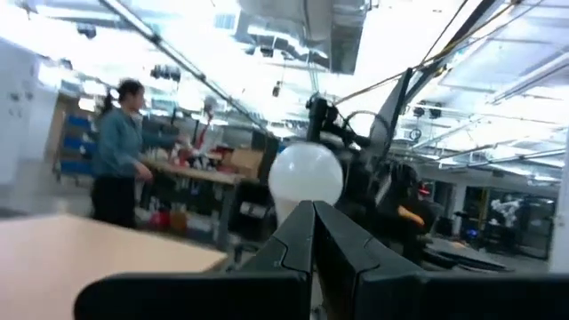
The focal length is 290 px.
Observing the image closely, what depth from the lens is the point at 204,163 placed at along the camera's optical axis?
2440mm

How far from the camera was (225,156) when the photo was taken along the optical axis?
98.46 inches

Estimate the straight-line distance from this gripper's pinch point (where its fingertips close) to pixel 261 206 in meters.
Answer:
0.213

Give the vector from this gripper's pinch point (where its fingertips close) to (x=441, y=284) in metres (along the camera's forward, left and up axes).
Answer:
(-0.075, -0.008, 0.004)

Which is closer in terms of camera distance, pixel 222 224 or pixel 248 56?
pixel 222 224

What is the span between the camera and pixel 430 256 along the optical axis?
0.868 m

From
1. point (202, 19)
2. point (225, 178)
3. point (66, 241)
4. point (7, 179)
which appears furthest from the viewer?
point (7, 179)

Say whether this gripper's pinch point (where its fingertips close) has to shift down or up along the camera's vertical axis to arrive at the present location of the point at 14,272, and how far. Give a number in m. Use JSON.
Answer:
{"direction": "down", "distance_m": 0.222}

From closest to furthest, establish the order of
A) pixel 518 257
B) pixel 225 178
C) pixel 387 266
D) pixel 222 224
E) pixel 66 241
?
pixel 387 266 < pixel 66 241 < pixel 225 178 < pixel 222 224 < pixel 518 257

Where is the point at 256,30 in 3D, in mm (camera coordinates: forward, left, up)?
(3357, 358, 1544)

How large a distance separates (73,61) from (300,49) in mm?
3360

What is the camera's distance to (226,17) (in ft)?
10.598

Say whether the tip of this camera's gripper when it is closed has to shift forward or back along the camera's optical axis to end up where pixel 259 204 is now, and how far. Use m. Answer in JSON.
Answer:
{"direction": "forward", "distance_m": 0.210}

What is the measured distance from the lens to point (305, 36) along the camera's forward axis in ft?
10.784

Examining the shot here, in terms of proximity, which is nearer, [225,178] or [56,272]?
[56,272]

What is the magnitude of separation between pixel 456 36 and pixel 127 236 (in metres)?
2.408

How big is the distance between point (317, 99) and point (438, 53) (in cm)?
190.0

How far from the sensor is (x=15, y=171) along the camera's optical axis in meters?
3.719

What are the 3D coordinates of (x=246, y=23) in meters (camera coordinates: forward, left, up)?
(3.269, 0.460, 1.585)

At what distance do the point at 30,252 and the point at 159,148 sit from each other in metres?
2.074

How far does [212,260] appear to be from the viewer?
0.951 m

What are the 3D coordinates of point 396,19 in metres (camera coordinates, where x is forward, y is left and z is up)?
(2.689, -1.033, 1.350)

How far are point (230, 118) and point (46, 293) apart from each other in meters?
4.598

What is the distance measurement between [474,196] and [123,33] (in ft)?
18.230

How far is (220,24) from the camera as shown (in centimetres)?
336.5

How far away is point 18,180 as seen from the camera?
378.3 centimetres

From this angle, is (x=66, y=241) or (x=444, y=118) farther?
(x=444, y=118)
